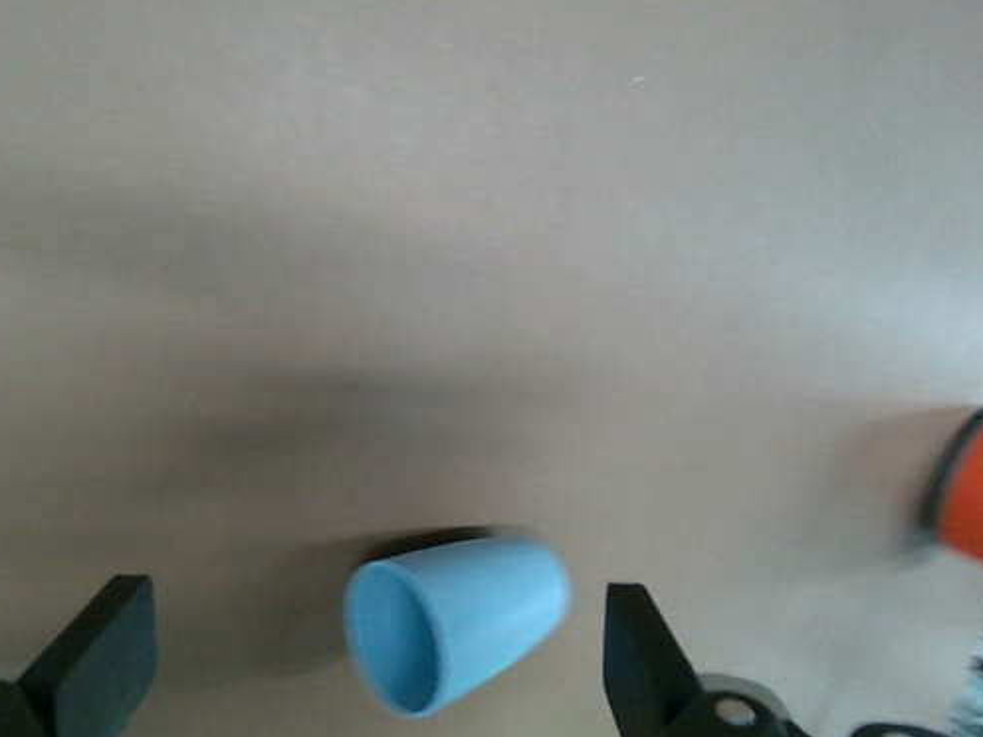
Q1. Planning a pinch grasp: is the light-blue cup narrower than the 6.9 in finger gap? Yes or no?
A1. yes

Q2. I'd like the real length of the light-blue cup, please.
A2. Approximately 5.0 in.

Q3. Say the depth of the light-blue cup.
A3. That's 14.1 in.

